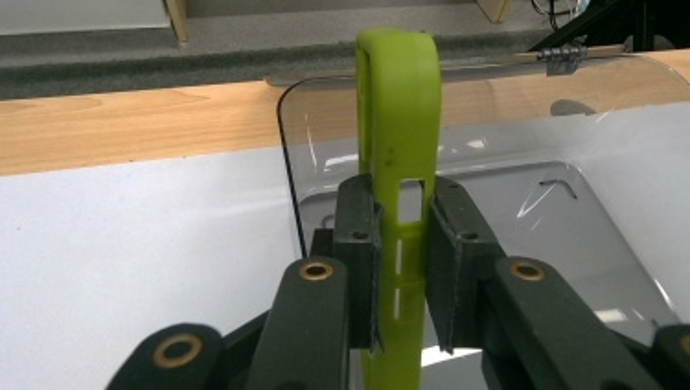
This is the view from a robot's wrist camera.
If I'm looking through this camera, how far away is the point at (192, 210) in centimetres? 26.2 centimetres
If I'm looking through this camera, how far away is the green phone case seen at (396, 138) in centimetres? 8.7 centimetres
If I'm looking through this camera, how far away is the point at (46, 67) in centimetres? 123.3 centimetres
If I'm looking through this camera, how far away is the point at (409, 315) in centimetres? 9.9 centimetres
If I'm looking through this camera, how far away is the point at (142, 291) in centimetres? 23.1 centimetres
